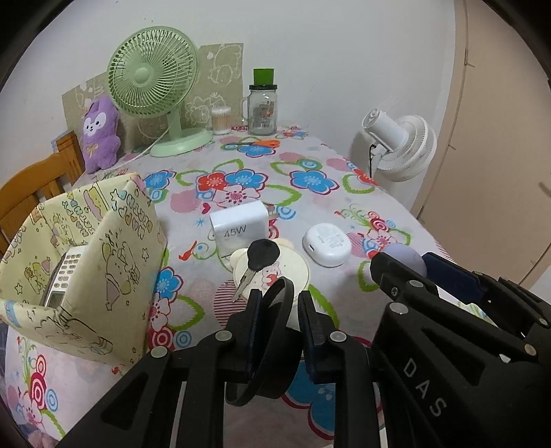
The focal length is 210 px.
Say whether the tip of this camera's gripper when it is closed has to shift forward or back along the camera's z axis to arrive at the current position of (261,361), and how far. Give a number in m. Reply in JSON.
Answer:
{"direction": "back", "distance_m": 0.059}

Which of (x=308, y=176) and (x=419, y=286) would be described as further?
(x=308, y=176)

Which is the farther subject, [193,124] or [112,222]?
[193,124]

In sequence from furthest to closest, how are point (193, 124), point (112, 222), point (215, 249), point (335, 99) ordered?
point (335, 99) > point (193, 124) > point (215, 249) > point (112, 222)

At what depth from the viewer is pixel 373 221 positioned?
0.268 meters

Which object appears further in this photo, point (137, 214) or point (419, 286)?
point (137, 214)

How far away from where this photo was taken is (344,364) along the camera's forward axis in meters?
0.061

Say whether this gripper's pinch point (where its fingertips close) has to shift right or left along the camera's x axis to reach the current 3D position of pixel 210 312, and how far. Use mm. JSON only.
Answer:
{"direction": "left", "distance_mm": 59}

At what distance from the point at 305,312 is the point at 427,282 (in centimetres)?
6.0

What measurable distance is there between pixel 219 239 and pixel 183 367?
0.475 feet

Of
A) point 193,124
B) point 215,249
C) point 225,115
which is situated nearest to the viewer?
point 215,249

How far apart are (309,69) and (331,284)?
2.212 ft

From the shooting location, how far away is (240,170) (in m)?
0.356

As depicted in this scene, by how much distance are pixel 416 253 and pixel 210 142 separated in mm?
509

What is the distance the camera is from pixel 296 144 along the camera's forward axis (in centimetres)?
46.5

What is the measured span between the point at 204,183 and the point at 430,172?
1.217m

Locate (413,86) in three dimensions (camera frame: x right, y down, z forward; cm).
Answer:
(60.5, -69.0, 60.4)

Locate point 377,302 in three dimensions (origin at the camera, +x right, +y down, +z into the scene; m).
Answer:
(0.097, 0.059, 0.183)

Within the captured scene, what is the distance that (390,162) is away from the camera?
632mm

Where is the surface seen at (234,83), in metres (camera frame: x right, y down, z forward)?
(-0.126, -0.463, 0.489)

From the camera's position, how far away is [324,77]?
0.541m

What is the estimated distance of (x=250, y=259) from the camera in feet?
0.655

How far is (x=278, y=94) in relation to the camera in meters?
0.555

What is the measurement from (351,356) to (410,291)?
0.114 ft

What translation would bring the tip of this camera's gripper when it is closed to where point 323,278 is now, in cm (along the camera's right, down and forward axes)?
(4.5, 0.2, 7.1)

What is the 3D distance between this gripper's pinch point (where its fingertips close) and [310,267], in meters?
0.088

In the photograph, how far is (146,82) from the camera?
260 mm
